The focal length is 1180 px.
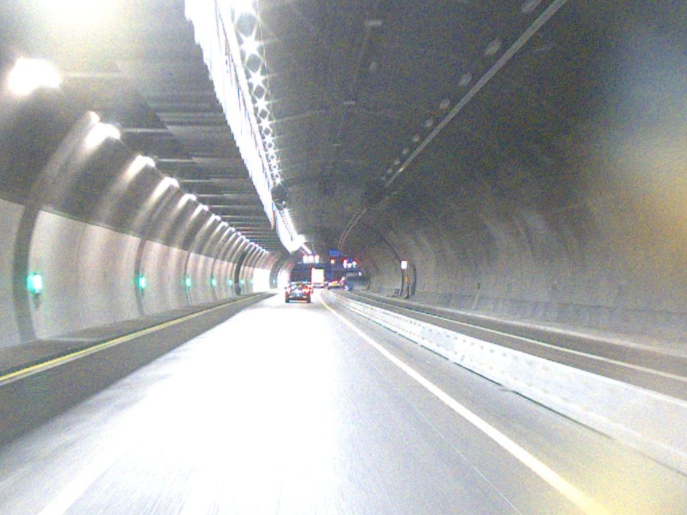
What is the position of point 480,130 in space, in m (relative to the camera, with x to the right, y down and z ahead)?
(5.03, -4.46, 43.48)

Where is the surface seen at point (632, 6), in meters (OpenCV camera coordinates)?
(5.86, -4.84, 24.02)

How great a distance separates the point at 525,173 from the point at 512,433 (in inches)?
1288

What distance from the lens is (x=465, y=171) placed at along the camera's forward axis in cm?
5392

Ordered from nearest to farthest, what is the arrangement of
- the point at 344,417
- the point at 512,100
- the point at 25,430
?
1. the point at 25,430
2. the point at 344,417
3. the point at 512,100

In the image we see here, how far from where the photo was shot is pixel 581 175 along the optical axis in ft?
125

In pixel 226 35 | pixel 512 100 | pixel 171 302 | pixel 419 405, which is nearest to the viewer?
pixel 419 405

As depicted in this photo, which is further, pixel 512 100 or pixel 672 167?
pixel 512 100

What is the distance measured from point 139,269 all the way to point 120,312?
633cm

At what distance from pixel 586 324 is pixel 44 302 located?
65.7ft

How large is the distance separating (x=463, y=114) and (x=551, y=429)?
30681 millimetres

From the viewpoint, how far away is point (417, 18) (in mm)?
30724

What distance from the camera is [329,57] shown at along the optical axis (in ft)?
118

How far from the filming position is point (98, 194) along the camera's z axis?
1315 inches

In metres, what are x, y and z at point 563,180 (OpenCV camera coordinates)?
(7.61, -2.53, 40.89)

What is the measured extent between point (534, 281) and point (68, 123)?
30557mm

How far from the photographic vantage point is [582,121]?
33715 millimetres

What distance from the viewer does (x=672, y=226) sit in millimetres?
32381

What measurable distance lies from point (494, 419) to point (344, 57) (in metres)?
23.7

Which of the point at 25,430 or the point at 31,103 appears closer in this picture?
the point at 25,430

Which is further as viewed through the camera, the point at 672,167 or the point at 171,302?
the point at 171,302

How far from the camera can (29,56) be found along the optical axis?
20032 millimetres

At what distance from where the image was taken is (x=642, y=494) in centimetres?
867
